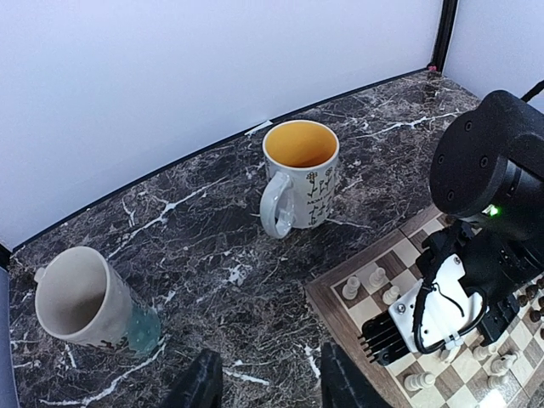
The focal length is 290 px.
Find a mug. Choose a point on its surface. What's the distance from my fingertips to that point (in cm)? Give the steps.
Where the fingertips would meet: at (271, 359), depth: about 9.2 cm
Mug: at (299, 148), depth: about 36.7 cm
Ahead = object depth - fingertip depth = 36.7 - 9.2 = 27.5 cm
Right of the fingertips: about 4.2 cm
Down from the fingertips: about -12.7 cm
Total distance = sqrt(ahead^2 + right^2 + down^2) = sqrt(27.5^2 + 4.2^2 + (-12.7)^2) = 30.6 cm
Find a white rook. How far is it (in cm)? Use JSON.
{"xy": [395, 291], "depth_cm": 27.7}
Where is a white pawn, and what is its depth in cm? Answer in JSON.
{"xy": [416, 382], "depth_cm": 22.5}
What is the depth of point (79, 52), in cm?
31.2
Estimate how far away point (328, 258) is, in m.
0.363
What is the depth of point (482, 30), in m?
0.513
